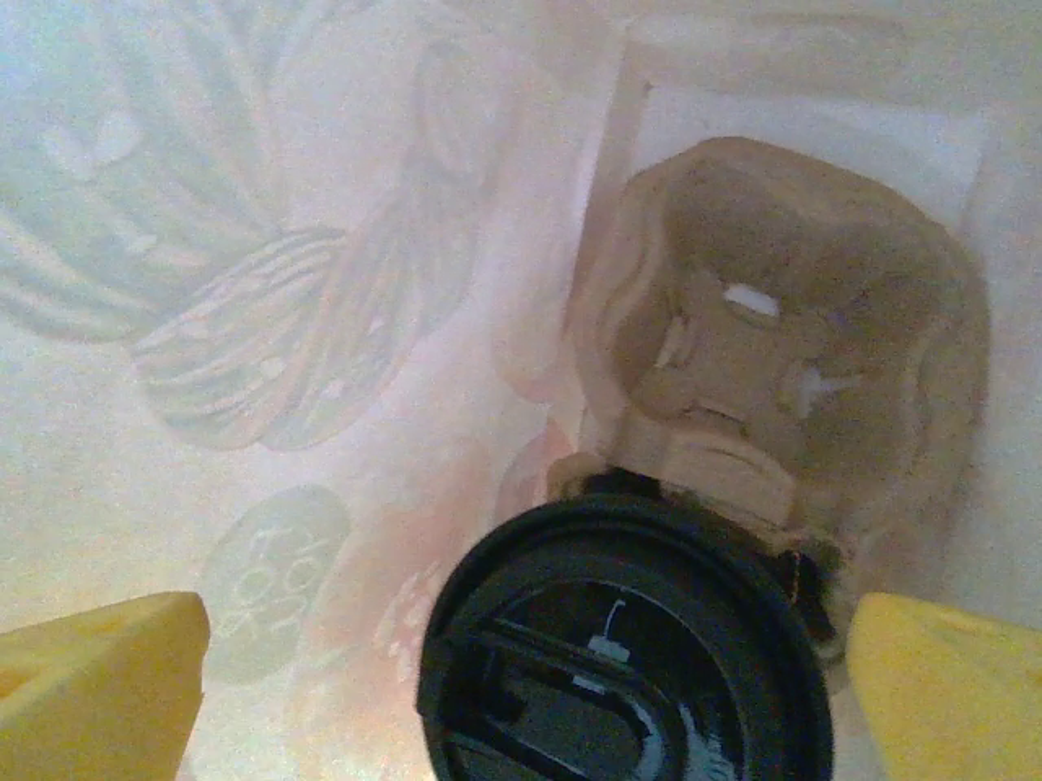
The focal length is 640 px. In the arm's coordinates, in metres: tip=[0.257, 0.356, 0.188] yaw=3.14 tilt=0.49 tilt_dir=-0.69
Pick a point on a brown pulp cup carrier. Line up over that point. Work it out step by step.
Brown pulp cup carrier: at (782, 326)
Where the gripper would land: (692, 418)
Error right in the picture ≈ 0.030 m
Error up in the picture ≈ 0.036 m
Picture right, in the arm's axes = (cos(yaw), sin(yaw)) = (cos(3.14), sin(3.14)) = (-1.000, 0.002)
Picture up, in the arm's axes = (-sin(yaw), cos(yaw)) = (-0.002, -1.000)
Move = error right × picture right + error up × picture up = 0.030 × (-1.000, 0.002) + 0.036 × (-0.002, -1.000) = (-0.030, -0.036) m
Target = tip + move = (0.257, 0.356) + (-0.030, -0.036) = (0.227, 0.320) m
Distance to move = √((-0.030)² + (-0.036)²) = 0.047 m
Lined up already (within 0.02 m)? 0.047 ≥ 0.02, so no
